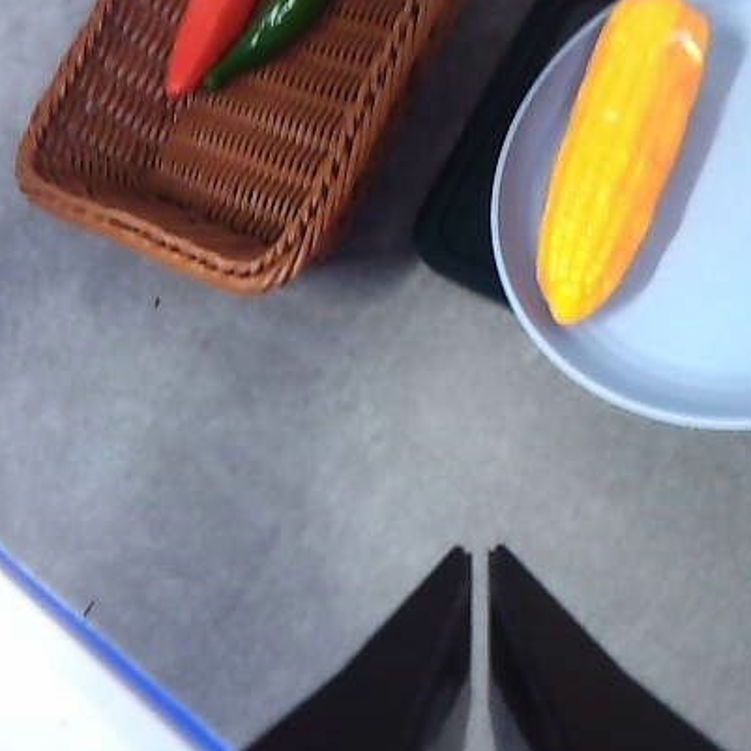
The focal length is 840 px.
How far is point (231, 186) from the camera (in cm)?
44.7
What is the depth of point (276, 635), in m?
0.376
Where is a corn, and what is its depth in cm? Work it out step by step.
Position in the image: (620, 145)
Edges: (564, 140), (667, 175)
Apparent size = √((667 - 564)² + (175 - 140)²) = 109 px
Physical size ≈ 4.3 cm
Depth = focal length × physical size / apparent size = 840 × 4.3 / 109 = 33.1 cm
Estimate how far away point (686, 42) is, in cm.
33.4
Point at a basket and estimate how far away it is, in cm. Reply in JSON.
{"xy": [229, 184], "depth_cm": 44.7}
